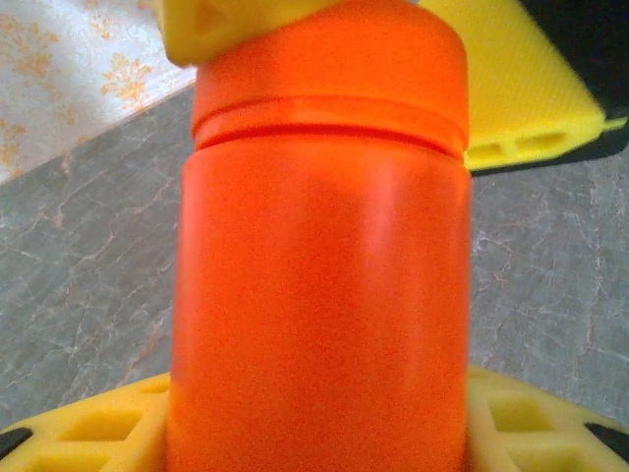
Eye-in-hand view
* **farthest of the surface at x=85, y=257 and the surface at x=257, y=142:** the surface at x=85, y=257
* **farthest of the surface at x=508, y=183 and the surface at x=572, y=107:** the surface at x=508, y=183
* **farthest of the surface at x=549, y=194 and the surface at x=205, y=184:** the surface at x=549, y=194
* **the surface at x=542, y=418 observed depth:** 0.064 m
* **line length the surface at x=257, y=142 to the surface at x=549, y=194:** 0.372 m
